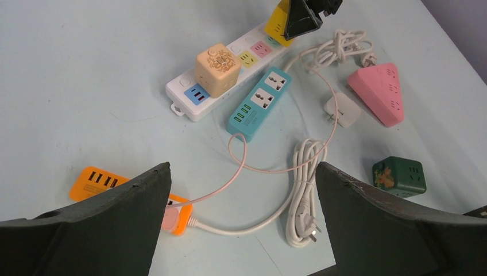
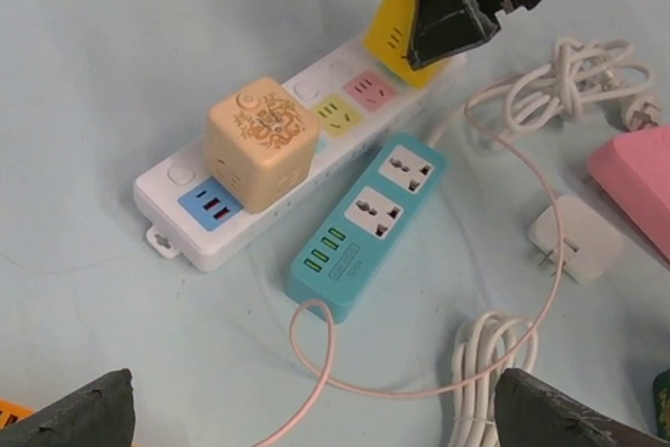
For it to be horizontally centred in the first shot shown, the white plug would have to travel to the left.
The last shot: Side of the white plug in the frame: right.
